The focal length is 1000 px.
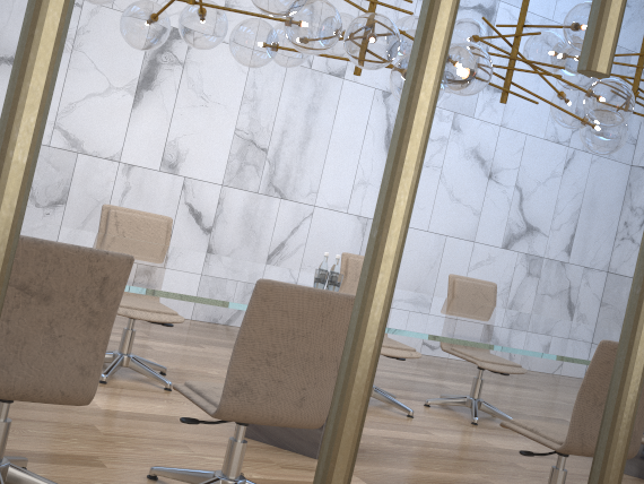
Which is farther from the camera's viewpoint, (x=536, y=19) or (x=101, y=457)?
(x=536, y=19)

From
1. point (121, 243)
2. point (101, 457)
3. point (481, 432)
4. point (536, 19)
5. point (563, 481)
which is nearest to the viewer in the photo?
point (101, 457)

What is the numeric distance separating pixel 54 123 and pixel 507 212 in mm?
4982

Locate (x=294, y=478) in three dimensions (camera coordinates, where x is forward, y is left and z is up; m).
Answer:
(4.90, 0.13, -1.13)

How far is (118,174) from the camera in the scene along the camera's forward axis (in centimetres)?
854

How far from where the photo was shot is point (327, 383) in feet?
13.5

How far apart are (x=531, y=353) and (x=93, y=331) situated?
238cm

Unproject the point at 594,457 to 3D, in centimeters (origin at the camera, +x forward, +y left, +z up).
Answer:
(77, -20, -16)

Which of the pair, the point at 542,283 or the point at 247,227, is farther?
the point at 542,283

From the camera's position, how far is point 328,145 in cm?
956

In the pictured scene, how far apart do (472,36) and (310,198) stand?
3606 mm

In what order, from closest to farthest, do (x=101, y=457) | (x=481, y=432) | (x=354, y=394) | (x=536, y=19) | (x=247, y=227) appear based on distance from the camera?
(x=354, y=394)
(x=101, y=457)
(x=481, y=432)
(x=247, y=227)
(x=536, y=19)

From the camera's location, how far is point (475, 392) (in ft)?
25.2

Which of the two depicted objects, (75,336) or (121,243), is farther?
(121,243)

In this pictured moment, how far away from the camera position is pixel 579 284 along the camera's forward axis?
1148 centimetres

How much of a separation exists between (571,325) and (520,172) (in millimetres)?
3475

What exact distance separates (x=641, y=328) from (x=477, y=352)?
23.4ft

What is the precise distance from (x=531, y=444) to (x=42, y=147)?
4.47 m

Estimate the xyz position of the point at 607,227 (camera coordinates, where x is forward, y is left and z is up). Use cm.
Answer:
(1157, -325, 17)

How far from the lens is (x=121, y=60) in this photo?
8401 millimetres

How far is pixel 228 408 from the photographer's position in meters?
3.90

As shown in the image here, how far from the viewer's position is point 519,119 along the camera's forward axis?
35.1 feet

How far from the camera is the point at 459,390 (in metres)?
8.74
